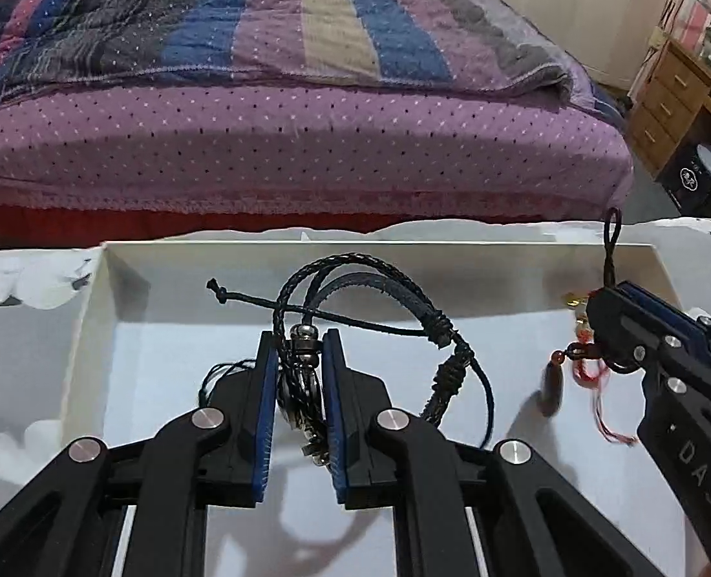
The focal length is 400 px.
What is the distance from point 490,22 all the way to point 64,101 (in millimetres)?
1242

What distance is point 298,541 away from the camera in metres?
0.137

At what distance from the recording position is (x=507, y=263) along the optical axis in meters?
0.199

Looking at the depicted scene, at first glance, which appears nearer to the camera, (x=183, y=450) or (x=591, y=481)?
(x=183, y=450)

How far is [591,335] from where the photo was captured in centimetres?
21.1

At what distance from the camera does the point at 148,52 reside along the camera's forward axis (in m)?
0.685

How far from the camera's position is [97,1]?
84.4cm

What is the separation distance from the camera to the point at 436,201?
36.75 inches

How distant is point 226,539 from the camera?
0.431ft

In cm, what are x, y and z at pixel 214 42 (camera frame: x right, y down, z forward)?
(-30.0, -54.6, 72.5)

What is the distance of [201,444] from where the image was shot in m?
0.067

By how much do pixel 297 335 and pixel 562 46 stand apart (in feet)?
8.918

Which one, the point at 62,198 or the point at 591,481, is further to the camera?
the point at 62,198

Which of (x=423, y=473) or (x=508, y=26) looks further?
(x=508, y=26)

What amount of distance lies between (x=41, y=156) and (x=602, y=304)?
968 millimetres

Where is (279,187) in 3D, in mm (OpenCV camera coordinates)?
(-163, -219, 834)

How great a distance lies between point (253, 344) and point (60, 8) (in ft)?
4.484

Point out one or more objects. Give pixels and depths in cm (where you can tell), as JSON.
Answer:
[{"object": "wooden desk", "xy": [700, 105]}, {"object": "bed", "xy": [273, 118], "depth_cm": 71.7}, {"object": "dark bead", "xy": [551, 389], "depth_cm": 18.5}, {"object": "shallow white tray", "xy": [90, 325], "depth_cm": 13.9}]
